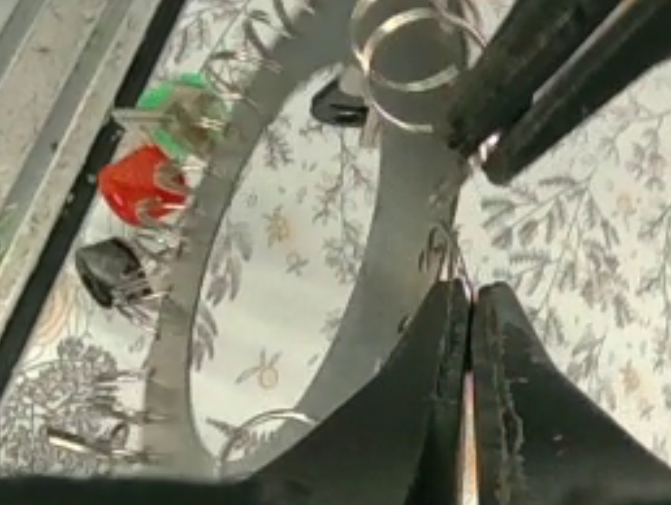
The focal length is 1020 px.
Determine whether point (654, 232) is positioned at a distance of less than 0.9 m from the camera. Yes
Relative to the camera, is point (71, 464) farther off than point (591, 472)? Yes
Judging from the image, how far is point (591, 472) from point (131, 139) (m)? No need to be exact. About 0.36 m
